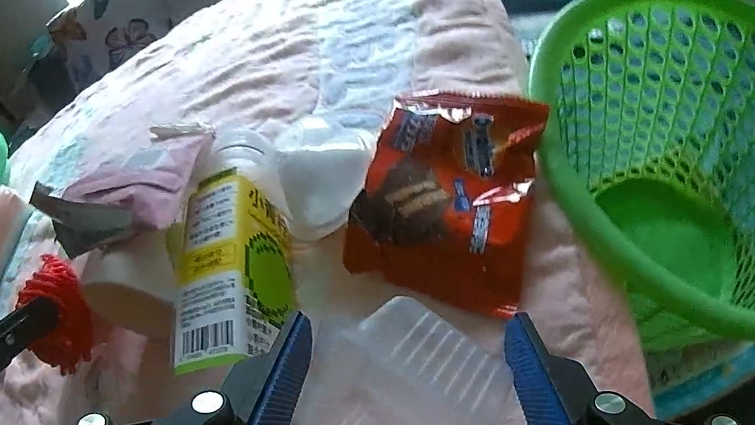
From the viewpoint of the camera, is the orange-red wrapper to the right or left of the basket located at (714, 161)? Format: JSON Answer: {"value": "left"}
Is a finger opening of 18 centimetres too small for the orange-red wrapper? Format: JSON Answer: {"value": false}
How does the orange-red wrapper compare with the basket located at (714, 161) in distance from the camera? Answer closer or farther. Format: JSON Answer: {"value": "closer"}
